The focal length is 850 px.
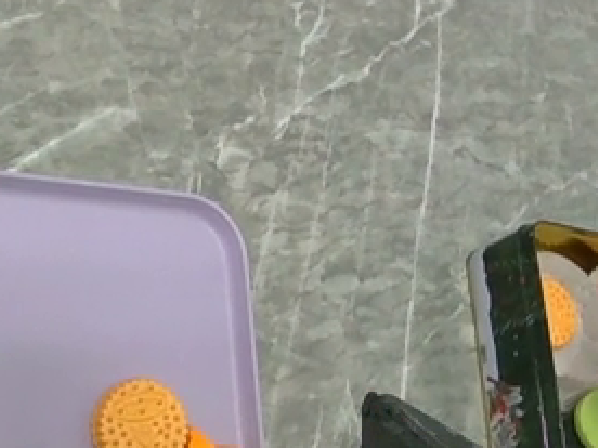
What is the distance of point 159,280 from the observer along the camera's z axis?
447 millimetres

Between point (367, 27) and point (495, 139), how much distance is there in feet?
0.40

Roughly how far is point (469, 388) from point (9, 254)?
29.2cm

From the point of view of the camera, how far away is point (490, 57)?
0.67m

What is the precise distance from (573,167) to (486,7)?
0.14m

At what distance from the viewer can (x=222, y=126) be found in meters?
0.51

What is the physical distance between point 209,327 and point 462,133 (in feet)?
0.85

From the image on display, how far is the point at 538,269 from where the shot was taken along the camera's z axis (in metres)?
0.54

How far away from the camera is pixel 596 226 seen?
66.1 centimetres

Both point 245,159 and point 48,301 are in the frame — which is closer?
point 48,301

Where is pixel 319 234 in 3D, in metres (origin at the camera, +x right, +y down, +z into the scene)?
(0.011, 0.007, 0.521)

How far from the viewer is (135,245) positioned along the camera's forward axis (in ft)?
1.47

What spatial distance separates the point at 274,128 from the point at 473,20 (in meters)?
0.22

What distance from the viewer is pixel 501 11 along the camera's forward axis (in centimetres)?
69.6

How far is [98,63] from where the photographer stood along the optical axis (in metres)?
0.48

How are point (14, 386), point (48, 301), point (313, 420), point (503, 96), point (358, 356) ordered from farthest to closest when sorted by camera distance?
1. point (503, 96)
2. point (358, 356)
3. point (313, 420)
4. point (48, 301)
5. point (14, 386)

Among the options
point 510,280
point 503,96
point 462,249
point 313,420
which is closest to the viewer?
point 313,420

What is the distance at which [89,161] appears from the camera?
45.5 cm

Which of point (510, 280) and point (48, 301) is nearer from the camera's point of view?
point (48, 301)

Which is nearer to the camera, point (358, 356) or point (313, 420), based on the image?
point (313, 420)

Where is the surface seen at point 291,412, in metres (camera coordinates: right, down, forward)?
(-0.005, 0.103, 0.464)

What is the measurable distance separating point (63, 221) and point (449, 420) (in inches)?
10.20

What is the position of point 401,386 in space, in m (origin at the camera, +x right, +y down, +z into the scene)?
(0.059, 0.096, 0.511)
